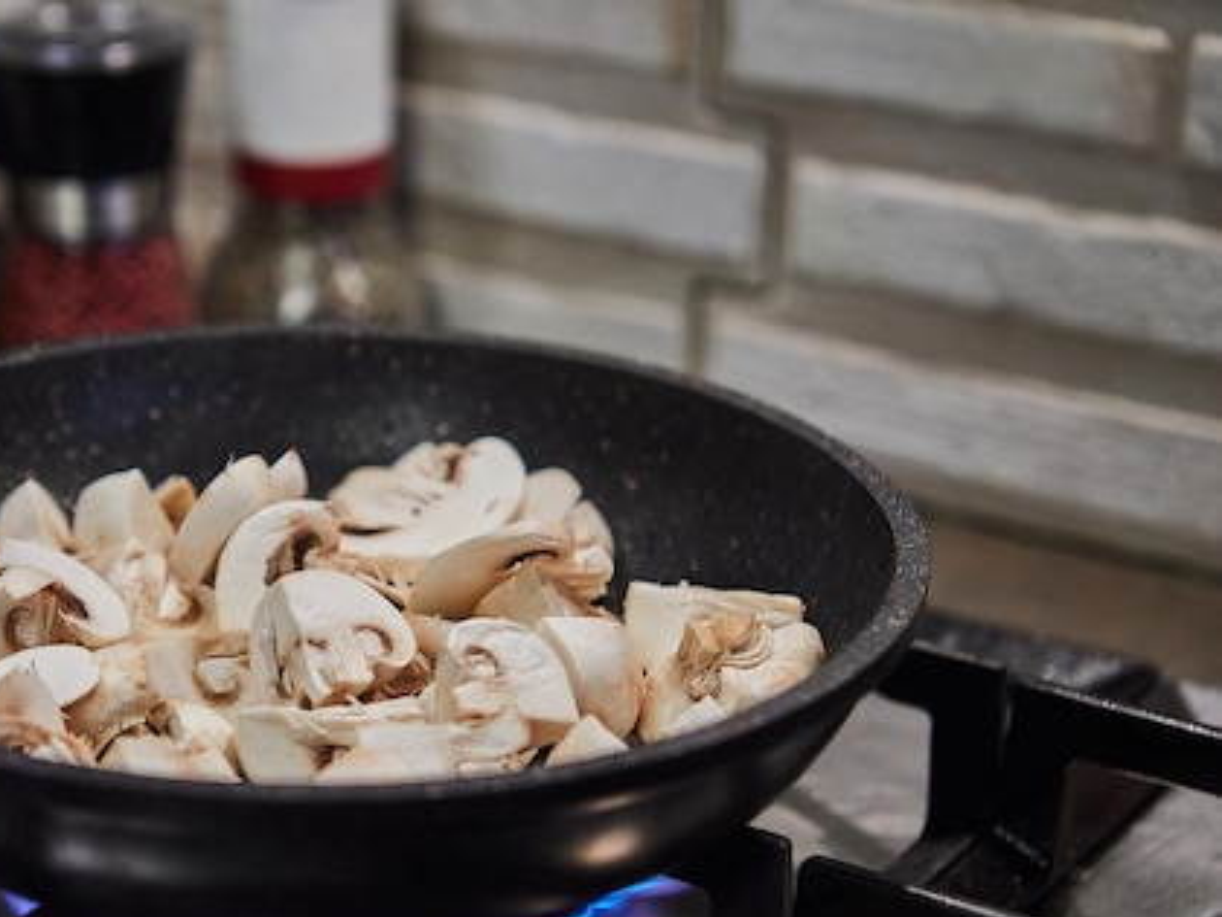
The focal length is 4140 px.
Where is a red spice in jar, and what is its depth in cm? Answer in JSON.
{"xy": [91, 289], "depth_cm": 110.6}
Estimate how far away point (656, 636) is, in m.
0.829
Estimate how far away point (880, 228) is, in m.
1.068
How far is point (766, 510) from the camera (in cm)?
88.1
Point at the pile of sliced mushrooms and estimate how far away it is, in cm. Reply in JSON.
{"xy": [295, 621], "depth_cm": 80.7}
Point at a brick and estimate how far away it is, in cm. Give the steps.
Position in the image: (586, 173)
Opposite edges: (408, 135), (757, 211)
Size in the image = sqrt((757 - 408)^2 + (211 - 135)^2) = 357 px
True size ≈ 9.7 cm
Depth = focal length * true size / size in the image = 4140 * 9.7 / 357 = 112.5 cm
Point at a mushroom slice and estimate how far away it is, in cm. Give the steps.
Position in the image: (429, 502)
Opposite edges: (344, 534), (525, 464)
Size in the image = sqrt((525 - 344)^2 + (534 - 464)^2) = 194 px
True size ≈ 4.1 cm
Depth = focal length * true size / size in the image = 4140 * 4.1 / 194 = 87.5 cm
